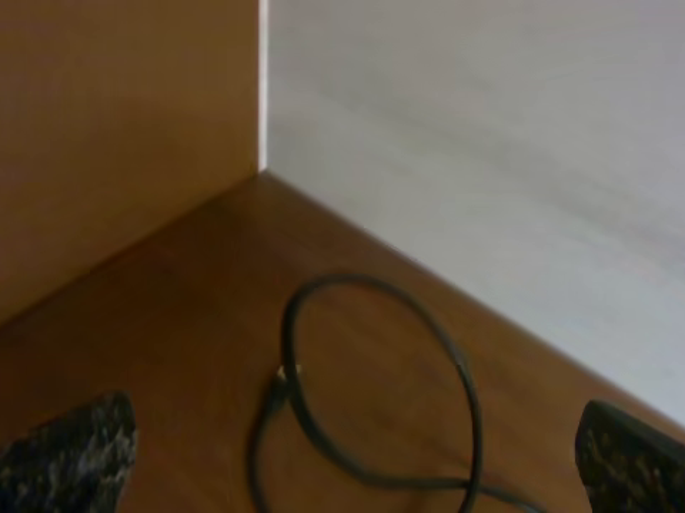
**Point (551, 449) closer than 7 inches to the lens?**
nope

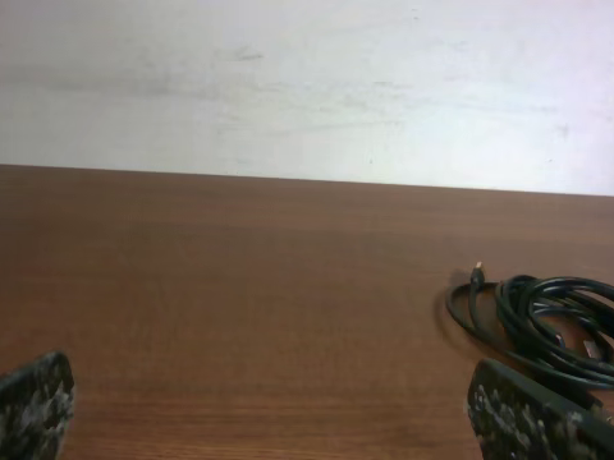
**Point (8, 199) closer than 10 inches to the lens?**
nope

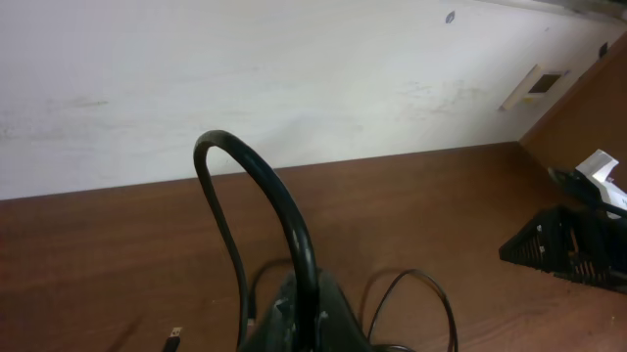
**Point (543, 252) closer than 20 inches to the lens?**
yep

